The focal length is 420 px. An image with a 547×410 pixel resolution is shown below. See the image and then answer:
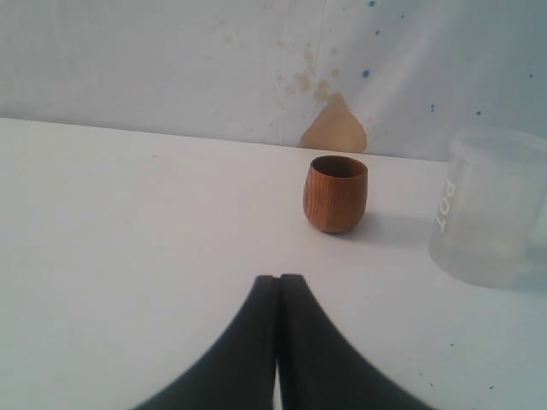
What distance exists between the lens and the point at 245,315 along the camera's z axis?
9.1 cm

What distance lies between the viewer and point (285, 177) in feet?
2.00

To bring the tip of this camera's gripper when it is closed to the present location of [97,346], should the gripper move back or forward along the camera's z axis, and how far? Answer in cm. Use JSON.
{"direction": "forward", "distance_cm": 20.3}

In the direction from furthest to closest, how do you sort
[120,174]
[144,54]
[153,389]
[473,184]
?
[144,54] → [120,174] → [473,184] → [153,389]

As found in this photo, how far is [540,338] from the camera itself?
1.205 feet

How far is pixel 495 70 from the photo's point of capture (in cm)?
62.2

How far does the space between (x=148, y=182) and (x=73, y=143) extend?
18.4cm

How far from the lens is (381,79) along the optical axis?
0.64 meters

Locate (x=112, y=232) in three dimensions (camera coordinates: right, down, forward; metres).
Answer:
(-0.172, 0.050, 0.456)

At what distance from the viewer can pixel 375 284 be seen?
0.41 m

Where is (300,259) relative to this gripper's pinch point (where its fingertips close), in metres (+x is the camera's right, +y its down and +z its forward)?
(0.028, 0.045, 0.322)

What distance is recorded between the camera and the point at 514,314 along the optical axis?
39.2cm

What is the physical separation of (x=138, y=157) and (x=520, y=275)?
0.51 metres

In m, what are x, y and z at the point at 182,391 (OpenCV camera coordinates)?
(-0.013, 0.031, 0.064)

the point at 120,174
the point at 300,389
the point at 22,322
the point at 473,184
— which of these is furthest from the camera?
the point at 120,174

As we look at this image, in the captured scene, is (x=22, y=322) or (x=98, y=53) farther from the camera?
(x=98, y=53)

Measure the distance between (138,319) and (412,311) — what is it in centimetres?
24.0

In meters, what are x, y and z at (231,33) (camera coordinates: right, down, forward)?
(-0.061, -0.226, 0.626)

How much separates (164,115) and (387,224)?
1.324 ft

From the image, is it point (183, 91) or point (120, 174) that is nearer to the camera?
point (120, 174)

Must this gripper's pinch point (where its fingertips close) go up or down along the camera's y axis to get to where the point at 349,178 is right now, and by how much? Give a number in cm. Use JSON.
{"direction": "up", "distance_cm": 4.0}

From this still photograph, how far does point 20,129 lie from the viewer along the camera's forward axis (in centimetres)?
69.8

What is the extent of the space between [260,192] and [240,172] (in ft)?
0.21

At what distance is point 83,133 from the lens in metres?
0.70

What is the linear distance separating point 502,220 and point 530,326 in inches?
3.78

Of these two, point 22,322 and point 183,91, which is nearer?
point 22,322

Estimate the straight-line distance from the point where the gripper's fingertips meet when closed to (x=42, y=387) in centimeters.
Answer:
25.4
